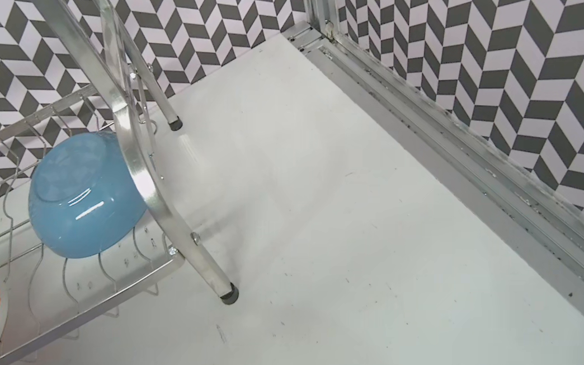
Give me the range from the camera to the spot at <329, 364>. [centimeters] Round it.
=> It's 27 centimeters away.
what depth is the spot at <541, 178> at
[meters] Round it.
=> Estimated at 0.38 meters.
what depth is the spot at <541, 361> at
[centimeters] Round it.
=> I'd say 26 centimeters.
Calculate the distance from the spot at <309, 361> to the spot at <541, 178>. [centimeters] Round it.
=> Looks like 27 centimeters.
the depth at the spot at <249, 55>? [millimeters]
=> It's 499 millimeters away.
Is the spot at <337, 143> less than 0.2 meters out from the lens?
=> no
